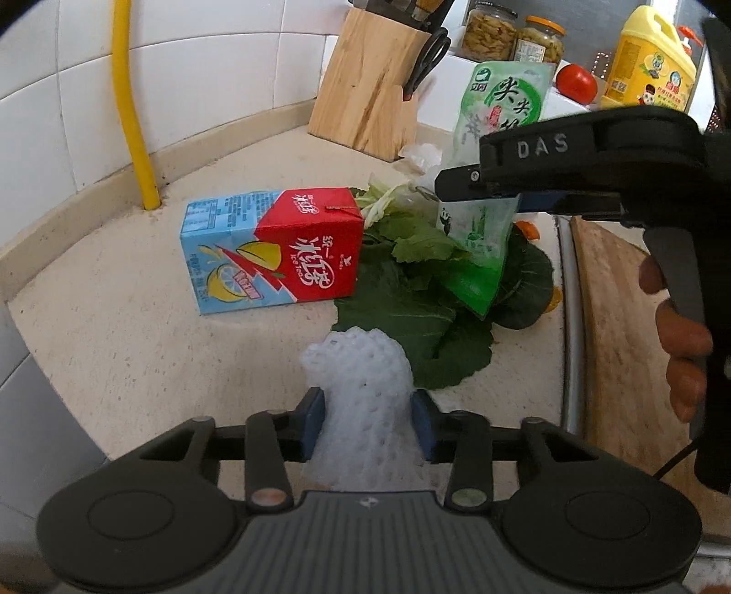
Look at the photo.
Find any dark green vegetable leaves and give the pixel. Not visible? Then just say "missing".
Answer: <411, 320>
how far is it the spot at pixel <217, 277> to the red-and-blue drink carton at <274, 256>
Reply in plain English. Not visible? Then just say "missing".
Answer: Between the spot at pixel <217, 277> and the red-and-blue drink carton at <274, 256>, the distance is 37 millimetres.
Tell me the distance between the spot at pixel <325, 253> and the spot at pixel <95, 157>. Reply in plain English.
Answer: The 3D distance between the spot at pixel <325, 253> and the spot at pixel <95, 157> comes to 266 millimetres.
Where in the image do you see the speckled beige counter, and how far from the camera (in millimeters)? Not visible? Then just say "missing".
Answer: <114, 320>, 187 millimetres
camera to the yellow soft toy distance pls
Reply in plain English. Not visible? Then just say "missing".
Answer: missing
